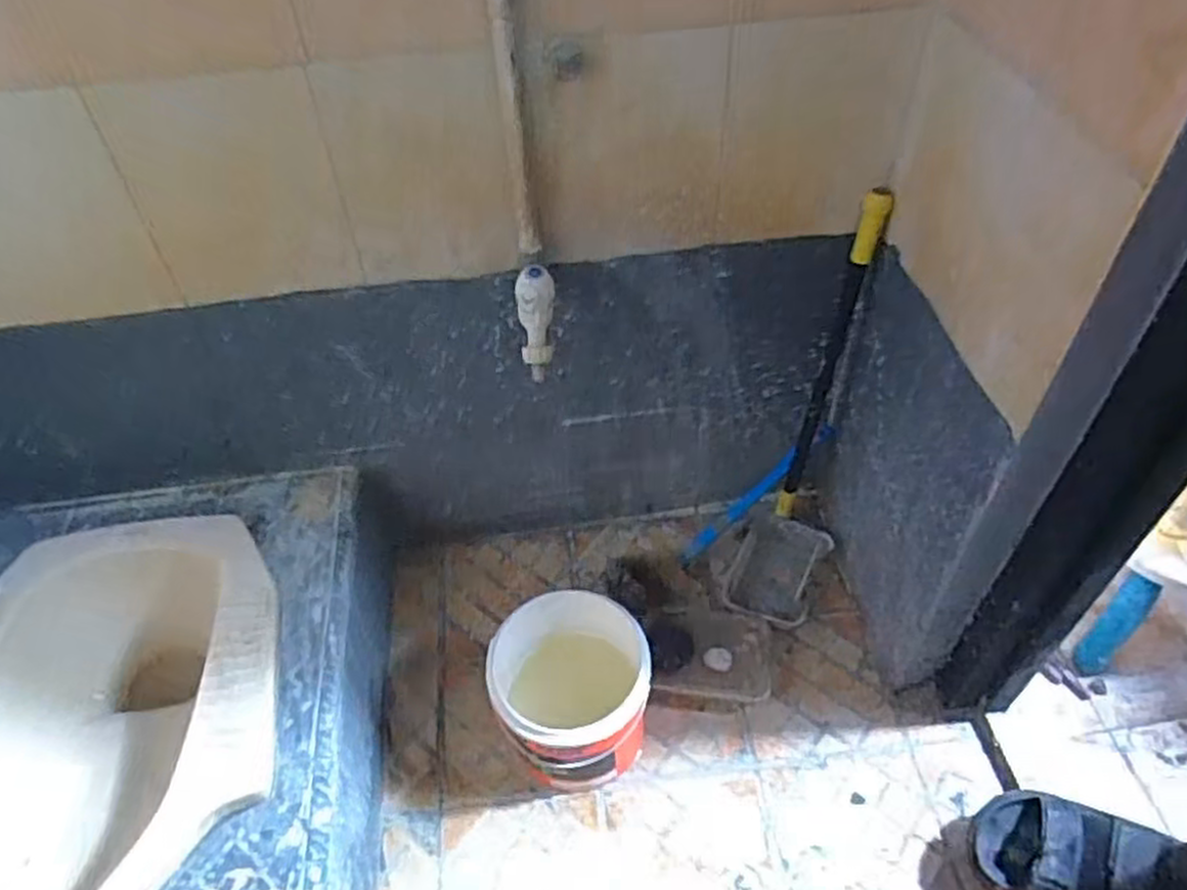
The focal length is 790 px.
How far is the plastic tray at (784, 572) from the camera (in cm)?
114.4
